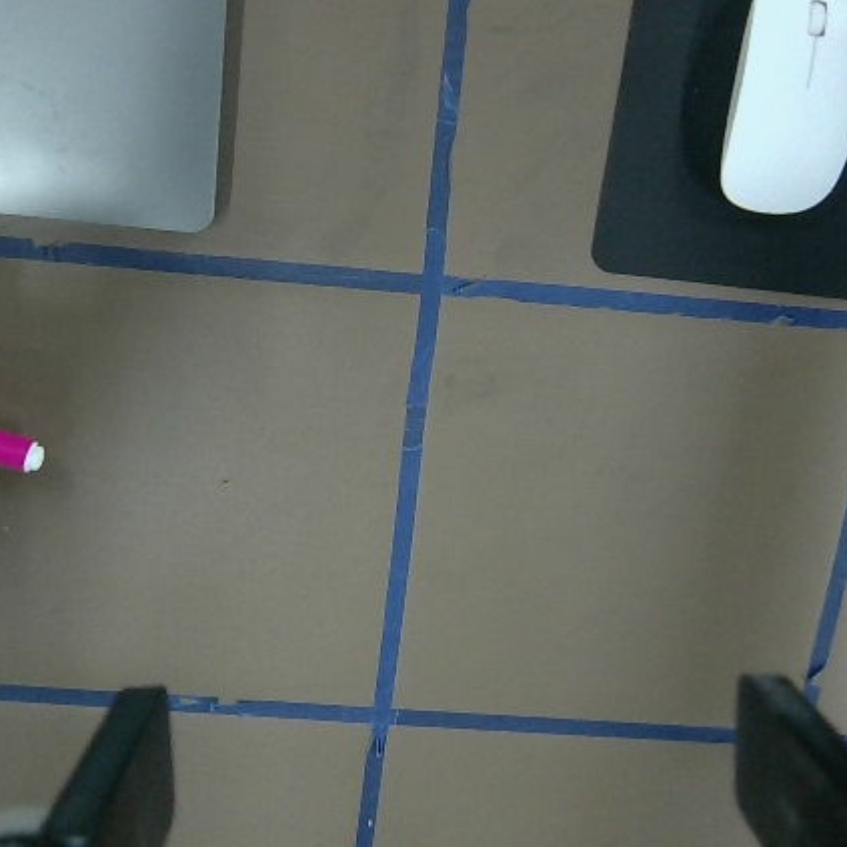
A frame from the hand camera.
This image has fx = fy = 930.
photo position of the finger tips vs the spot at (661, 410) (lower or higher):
Lower.
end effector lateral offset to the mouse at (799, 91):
17.2 cm to the right.
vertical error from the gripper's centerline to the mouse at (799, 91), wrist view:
15.4 cm up.
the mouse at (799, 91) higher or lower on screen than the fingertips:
Higher.
